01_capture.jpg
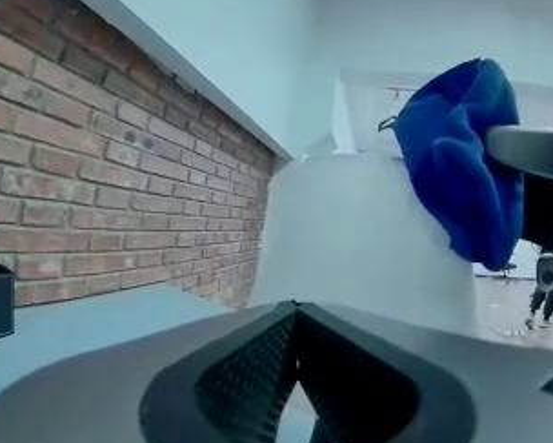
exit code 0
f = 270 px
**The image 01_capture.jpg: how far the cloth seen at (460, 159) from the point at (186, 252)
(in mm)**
1056 mm

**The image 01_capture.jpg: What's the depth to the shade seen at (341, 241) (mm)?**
172 mm

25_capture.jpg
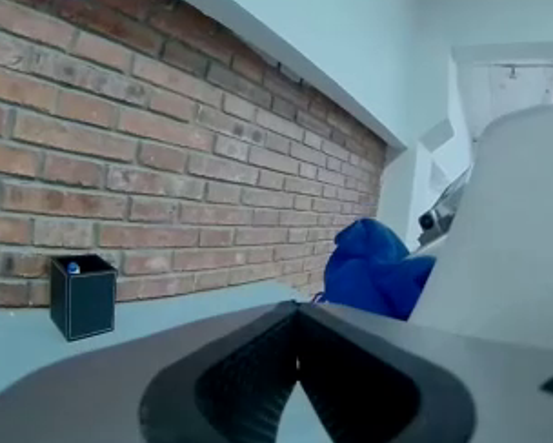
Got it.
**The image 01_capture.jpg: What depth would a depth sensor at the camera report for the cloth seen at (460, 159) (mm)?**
136 mm

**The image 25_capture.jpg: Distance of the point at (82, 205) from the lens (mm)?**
478 mm

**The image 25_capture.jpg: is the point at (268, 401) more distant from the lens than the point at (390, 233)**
no

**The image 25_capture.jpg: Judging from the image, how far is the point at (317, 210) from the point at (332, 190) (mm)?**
126 mm

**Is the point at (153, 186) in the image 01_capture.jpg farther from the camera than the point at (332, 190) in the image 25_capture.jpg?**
no

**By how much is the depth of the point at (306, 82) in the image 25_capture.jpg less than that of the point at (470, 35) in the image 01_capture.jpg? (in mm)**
539 mm

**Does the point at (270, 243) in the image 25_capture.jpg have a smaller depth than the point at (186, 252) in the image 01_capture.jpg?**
yes

